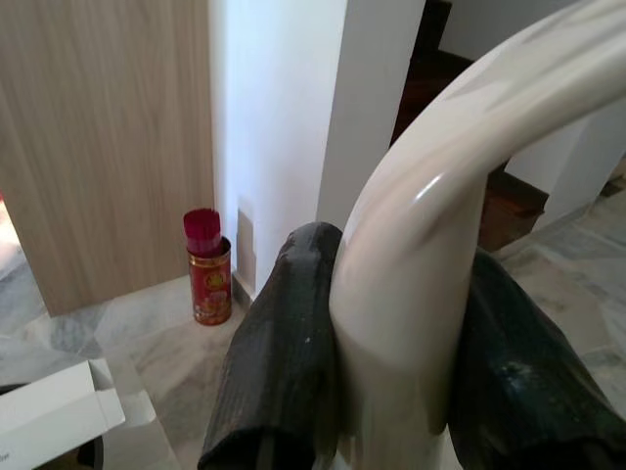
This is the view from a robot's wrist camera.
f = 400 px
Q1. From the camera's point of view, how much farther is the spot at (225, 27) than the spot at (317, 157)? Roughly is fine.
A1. about 143 millimetres

